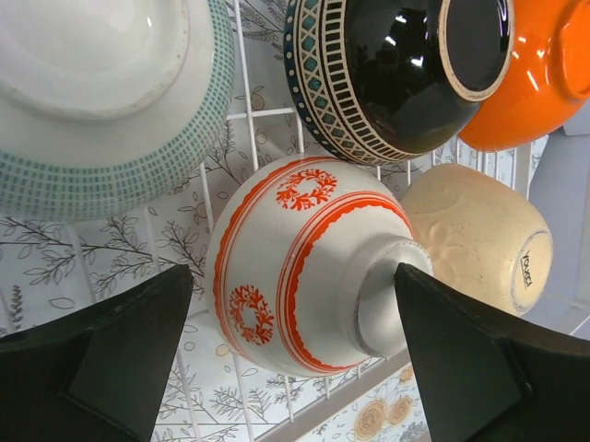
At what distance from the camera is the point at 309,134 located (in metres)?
0.232

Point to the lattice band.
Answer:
(314,81)

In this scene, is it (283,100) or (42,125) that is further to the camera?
(283,100)

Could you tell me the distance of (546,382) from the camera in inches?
2.29

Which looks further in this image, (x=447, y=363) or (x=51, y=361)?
(x=447, y=363)

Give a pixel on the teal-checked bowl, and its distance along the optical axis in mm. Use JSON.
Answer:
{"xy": [101, 110], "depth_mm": 80}

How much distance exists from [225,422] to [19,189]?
0.202m

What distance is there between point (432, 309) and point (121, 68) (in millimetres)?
103

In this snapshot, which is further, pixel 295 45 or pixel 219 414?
pixel 219 414

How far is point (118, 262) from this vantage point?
0.598 ft

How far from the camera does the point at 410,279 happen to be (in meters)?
0.127

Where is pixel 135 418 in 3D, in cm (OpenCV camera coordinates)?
(-4.4, 5.3, 9.8)

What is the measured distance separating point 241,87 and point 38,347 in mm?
170

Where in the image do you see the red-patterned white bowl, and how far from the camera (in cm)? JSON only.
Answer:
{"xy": [304, 267], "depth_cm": 13.3}

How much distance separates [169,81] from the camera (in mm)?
85

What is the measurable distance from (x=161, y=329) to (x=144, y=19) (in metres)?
0.088

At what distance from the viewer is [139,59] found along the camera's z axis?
0.082 m

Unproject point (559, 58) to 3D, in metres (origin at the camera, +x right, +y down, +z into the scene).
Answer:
(0.140, -0.089, 0.191)

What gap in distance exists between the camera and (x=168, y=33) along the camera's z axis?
0.084 metres

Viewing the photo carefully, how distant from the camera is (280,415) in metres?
0.263
